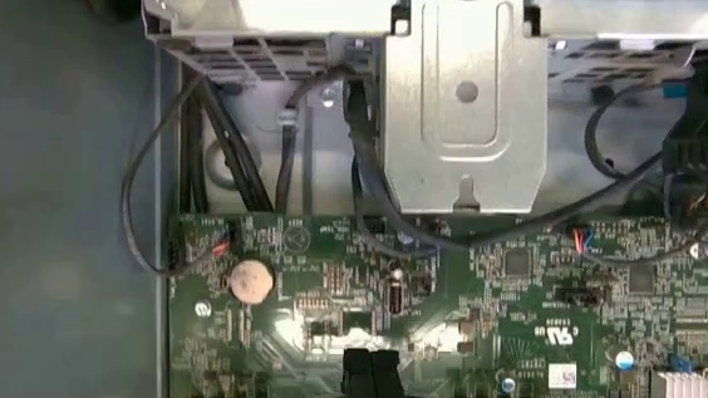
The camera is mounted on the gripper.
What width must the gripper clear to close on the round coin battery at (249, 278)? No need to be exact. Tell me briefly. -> 2cm wide.
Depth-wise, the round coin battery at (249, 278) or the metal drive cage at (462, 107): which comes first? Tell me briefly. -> The metal drive cage, by the look of it.
